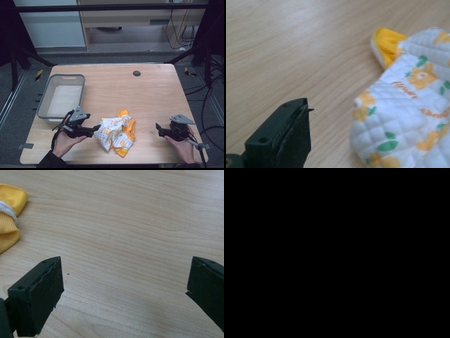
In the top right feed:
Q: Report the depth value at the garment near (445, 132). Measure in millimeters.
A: The garment near (445, 132) lies at roughly 150 millimeters from the camera.
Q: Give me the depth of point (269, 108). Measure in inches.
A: The estimated depth of point (269, 108) from the camera is 9.0 inches.
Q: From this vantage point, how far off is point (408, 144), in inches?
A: The distance from the camera to point (408, 144) is 6.1 inches.
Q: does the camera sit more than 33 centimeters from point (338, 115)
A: no
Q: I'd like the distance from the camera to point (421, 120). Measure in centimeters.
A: The camera sees point (421, 120) at a depth of 16.1 centimeters.
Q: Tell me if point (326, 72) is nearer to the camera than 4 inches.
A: no
